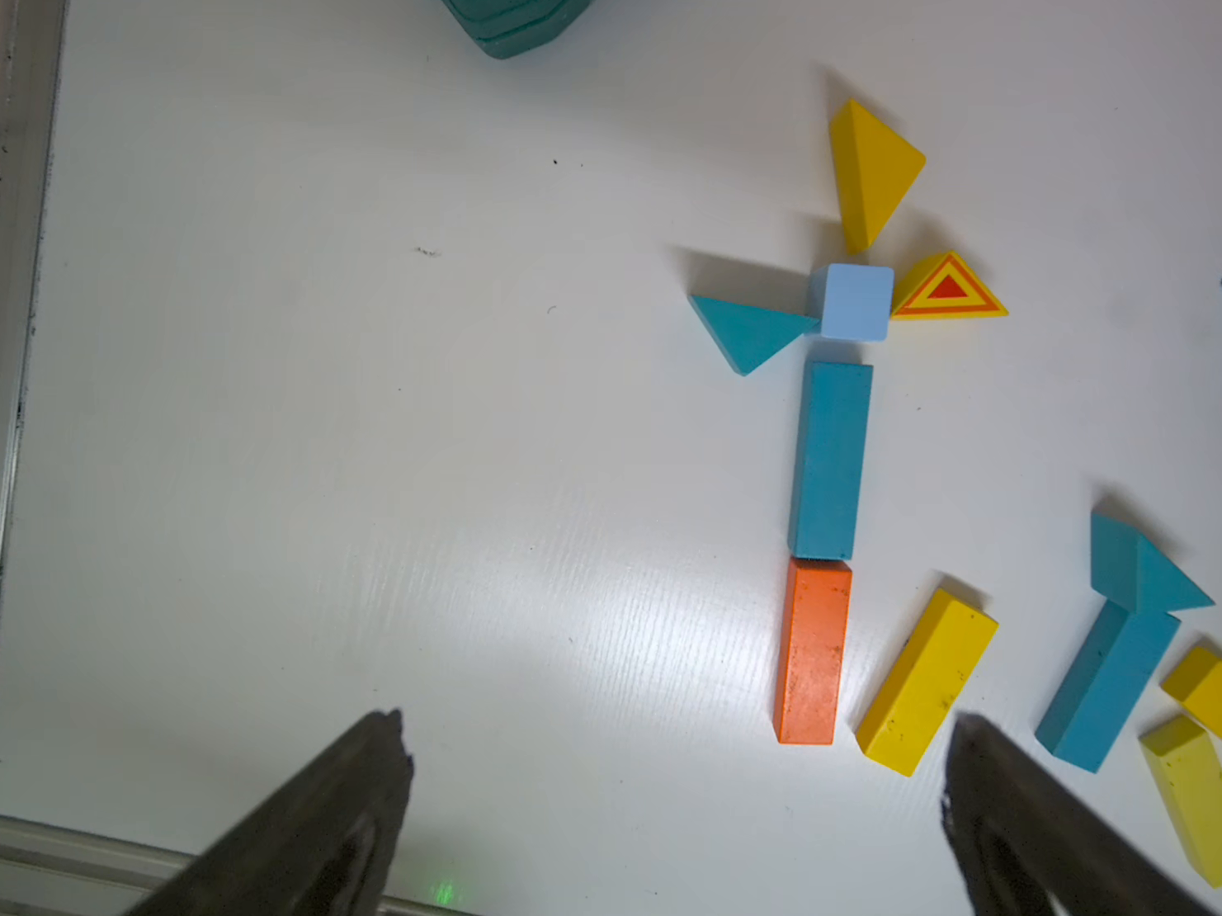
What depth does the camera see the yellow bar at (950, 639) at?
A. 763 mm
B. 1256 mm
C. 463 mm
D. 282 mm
D
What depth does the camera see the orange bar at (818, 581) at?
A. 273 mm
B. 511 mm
A
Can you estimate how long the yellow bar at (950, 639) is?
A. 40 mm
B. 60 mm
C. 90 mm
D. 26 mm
C
